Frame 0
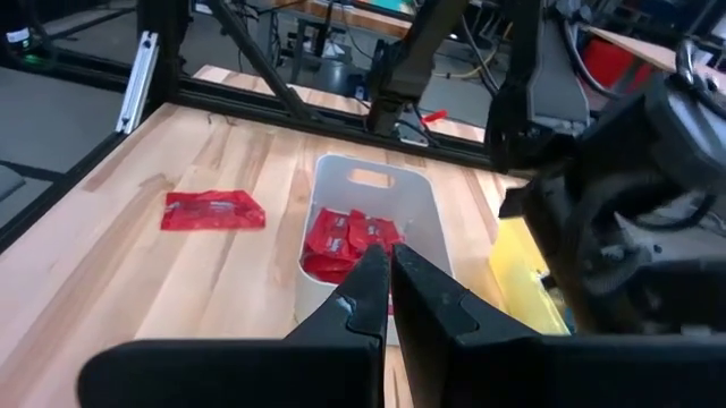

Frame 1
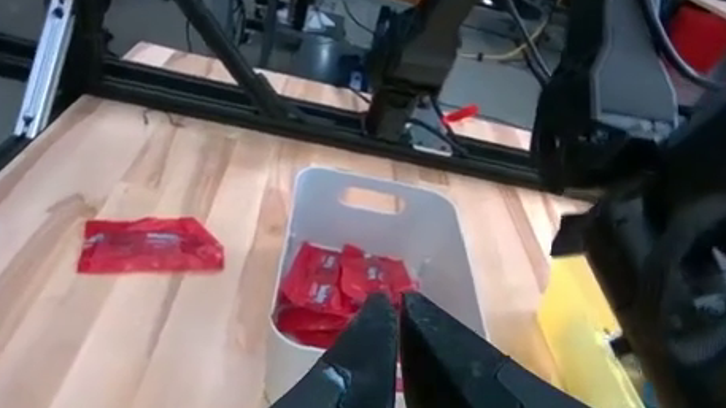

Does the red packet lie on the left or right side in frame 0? Left
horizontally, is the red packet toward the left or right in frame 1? Left
